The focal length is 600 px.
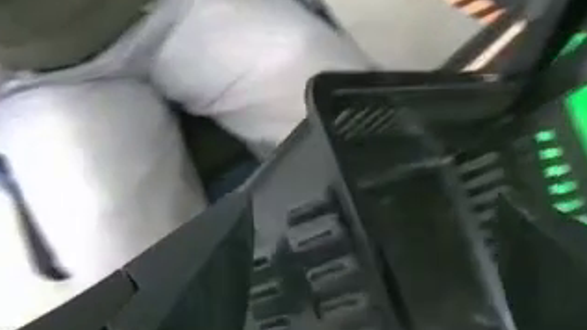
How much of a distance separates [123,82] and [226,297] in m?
0.867

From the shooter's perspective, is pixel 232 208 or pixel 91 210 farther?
pixel 91 210

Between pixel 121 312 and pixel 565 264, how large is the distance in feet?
0.189

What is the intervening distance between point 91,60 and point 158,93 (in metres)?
0.109

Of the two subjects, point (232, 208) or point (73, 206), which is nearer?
point (232, 208)

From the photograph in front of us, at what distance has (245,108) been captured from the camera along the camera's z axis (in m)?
0.853

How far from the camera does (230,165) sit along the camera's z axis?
911mm

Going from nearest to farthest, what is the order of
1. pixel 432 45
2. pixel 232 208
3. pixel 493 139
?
pixel 232 208
pixel 493 139
pixel 432 45

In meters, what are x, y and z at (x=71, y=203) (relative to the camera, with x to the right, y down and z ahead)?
(-0.293, 0.049, 0.827)

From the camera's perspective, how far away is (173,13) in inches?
35.24

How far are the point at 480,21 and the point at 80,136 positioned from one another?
48.42 inches

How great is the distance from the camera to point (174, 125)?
0.934 metres

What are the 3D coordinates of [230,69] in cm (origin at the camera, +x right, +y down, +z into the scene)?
(-8.8, -13.5, 85.7)

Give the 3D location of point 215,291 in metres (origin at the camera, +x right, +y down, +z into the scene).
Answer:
(-0.010, 0.017, 0.082)

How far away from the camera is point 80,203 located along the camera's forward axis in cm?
82.3

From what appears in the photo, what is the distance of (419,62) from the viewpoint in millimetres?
1670

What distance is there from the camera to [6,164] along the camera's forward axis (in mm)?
936

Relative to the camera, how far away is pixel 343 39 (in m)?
0.886

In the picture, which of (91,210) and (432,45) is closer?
(91,210)

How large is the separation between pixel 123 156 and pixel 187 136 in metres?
0.131

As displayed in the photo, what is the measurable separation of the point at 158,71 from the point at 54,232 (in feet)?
0.891

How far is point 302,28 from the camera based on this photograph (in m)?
0.860

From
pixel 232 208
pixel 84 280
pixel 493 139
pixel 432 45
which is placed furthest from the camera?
pixel 432 45
